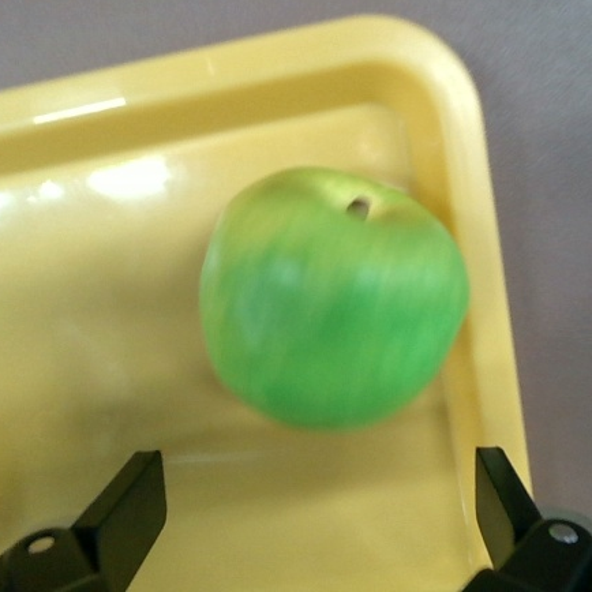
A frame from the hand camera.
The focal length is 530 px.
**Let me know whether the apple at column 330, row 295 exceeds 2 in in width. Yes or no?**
yes

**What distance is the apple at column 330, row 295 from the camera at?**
136 mm.

